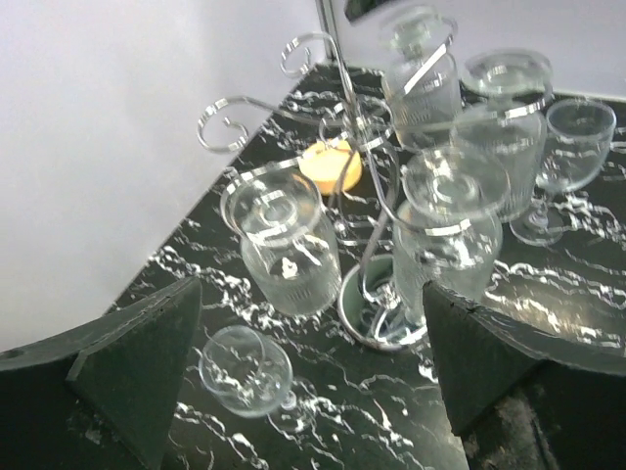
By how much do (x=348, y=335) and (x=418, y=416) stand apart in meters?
0.135

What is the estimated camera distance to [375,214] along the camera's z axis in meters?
0.638

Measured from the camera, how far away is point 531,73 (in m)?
0.253

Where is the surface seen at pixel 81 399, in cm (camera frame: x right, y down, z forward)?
(-4.6, 3.2, 7.4)

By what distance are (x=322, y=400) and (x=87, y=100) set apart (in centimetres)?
51.5

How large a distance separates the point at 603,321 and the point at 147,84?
0.715m

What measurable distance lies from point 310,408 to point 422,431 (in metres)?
0.139

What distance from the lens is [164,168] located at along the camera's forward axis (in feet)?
2.180

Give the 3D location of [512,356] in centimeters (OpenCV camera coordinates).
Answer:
(4.3, 2.6, 8.2)

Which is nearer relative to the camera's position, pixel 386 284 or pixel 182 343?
pixel 182 343

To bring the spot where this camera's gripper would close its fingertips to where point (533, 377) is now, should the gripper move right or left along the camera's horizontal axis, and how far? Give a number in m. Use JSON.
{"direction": "right", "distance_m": 0.045}

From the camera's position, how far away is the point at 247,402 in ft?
1.146

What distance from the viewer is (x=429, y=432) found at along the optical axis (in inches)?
17.51

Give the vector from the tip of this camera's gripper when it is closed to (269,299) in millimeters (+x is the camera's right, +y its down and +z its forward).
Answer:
(-33, 28, 149)

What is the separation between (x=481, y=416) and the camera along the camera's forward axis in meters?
0.097

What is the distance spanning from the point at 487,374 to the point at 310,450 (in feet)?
1.426

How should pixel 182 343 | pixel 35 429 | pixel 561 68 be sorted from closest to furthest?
1. pixel 35 429
2. pixel 182 343
3. pixel 561 68

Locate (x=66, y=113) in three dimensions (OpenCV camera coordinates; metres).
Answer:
(-0.331, -0.167, 0.503)

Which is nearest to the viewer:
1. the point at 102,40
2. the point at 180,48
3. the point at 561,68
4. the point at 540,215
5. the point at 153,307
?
the point at 153,307

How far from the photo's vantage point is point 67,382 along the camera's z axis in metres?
0.069

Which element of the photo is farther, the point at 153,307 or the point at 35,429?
the point at 153,307

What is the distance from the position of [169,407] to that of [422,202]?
156mm

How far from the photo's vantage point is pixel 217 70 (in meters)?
0.693

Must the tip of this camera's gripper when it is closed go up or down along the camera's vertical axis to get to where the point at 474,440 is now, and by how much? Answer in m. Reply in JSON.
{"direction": "down", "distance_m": 0.035}

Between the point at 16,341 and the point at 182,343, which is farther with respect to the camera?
the point at 16,341

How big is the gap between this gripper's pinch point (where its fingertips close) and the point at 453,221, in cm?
9.4

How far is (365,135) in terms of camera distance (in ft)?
0.920
